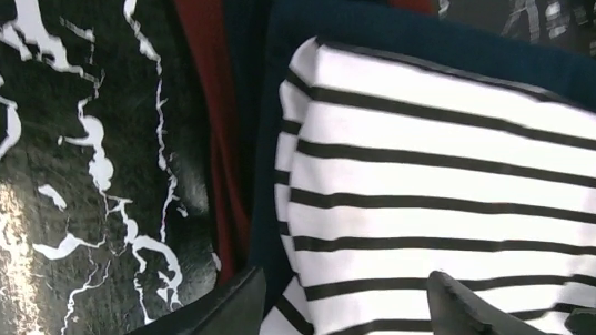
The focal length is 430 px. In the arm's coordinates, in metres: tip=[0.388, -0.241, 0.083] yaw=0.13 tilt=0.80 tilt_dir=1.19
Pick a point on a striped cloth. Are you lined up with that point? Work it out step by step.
Striped cloth: pixel (420, 168)
Where the gripper would land, going straight down: (327, 272)
Error right in the image ≈ 0.042 m
Error up in the image ≈ 0.039 m
Image right, in the arm's axes = (cos(yaw), sin(yaw)) = (cos(0.13), sin(0.13)) = (0.992, 0.130)
Image up, in the arm's axes = (-sin(yaw), cos(yaw)) = (-0.130, 0.992)
Move = error right × image right + error up × image up = 0.042 × (0.992, 0.130) + 0.039 × (-0.130, 0.992) = (0.037, 0.044) m
Target = tip + move = (0.388, -0.241) + (0.037, 0.044) = (0.425, -0.197) m
Distance to move = √(0.037² + 0.044²) = 0.057 m
Lined up (within 0.02 m)? 0.057 ≥ 0.02, so no
